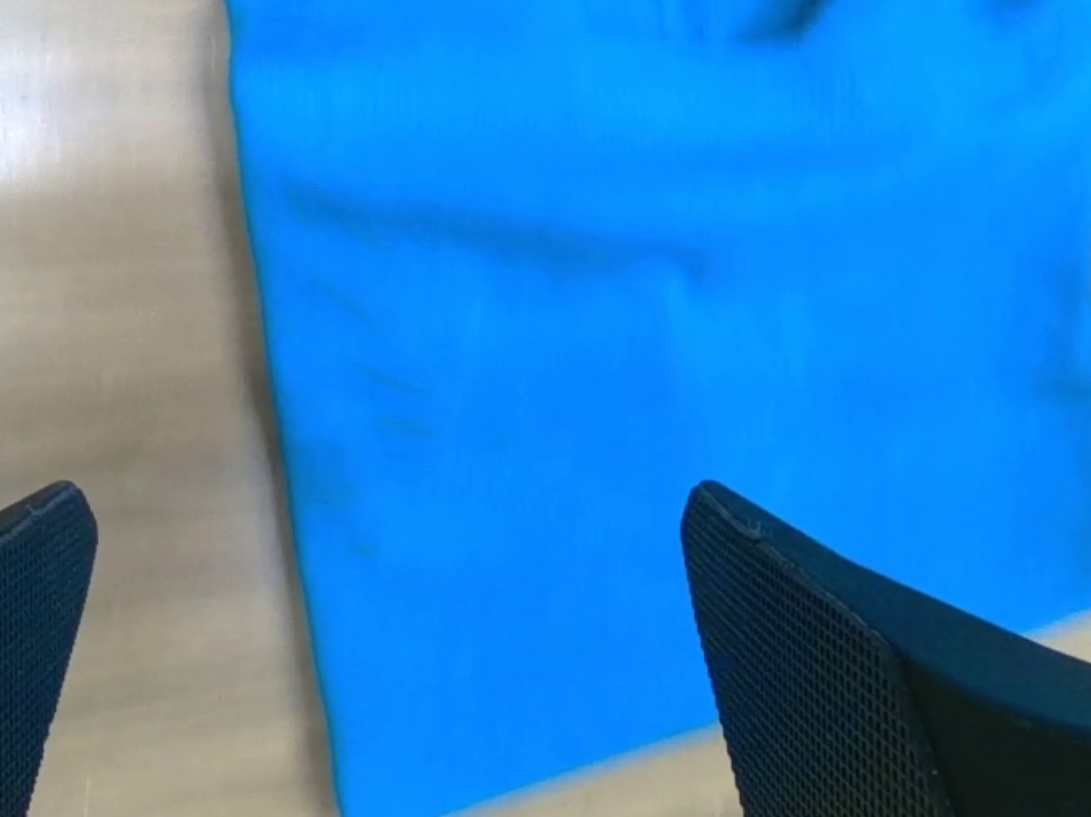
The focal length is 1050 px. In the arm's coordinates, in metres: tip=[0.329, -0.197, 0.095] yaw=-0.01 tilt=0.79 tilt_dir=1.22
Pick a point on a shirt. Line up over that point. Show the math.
Shirt: at (672, 268)
Going straight down, the gripper lands at: (285, 421)
Offset right in the picture: about 0.094 m
Offset up in the picture: about 0.030 m
Picture right, in the arm's axes = (cos(yaw), sin(yaw)) = (cos(-0.01), sin(-0.01)) = (1.000, -0.010)
Picture up, in the arm's axes = (-sin(yaw), cos(yaw)) = (0.010, 1.000)
Move = offset right * picture right + offset up * picture up = 0.094 * (1.000, -0.010) + 0.030 * (0.010, 1.000) = (0.094, 0.029) m
Goal = tip + move = (0.329, -0.197) + (0.094, 0.029) = (0.423, -0.168) m
Length of the move = sqrt(0.094^2 + 0.029^2) = 0.098 m
Lined up to begin with (within 0.02 m)? 0.098 >= 0.02, so no
